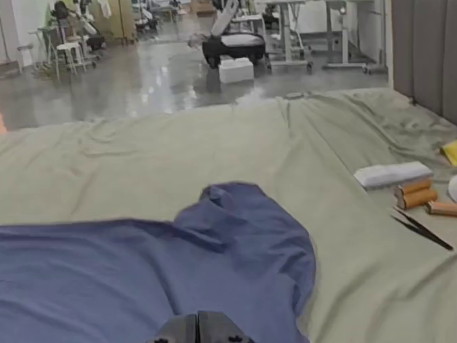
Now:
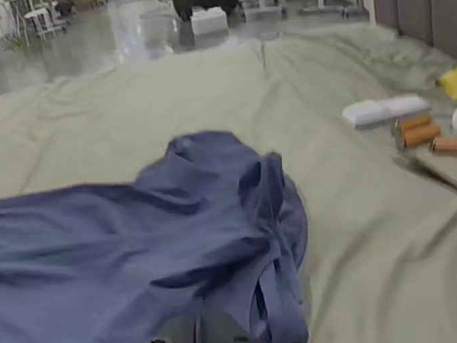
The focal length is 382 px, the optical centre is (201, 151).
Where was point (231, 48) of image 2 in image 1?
[258, 103]
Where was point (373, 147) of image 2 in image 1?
[378, 207]
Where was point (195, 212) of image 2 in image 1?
[225, 251]
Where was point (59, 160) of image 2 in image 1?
[102, 196]
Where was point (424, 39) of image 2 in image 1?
[434, 108]
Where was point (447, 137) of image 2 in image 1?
[442, 200]
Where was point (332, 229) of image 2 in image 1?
[335, 271]
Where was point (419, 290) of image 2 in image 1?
[402, 324]
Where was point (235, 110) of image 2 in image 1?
[261, 165]
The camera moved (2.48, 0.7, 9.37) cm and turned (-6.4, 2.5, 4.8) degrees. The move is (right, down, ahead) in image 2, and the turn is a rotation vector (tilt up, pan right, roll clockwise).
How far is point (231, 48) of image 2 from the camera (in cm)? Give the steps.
Match in image 1: (258, 103)
Lens distortion: small
With the camera's turn undone = (258, 103) rotated by (6.4, -2.5, -4.8) degrees = (236, 55)
Shift in y = 55 − 48 = 7 px, too small to triangulate
Depth by eye ≈ 104.1 cm
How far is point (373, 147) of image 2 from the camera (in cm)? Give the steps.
Match in image 1: (378, 207)
Lens distortion: too large to triangulate
Depth by eye ≈ 49.5 cm
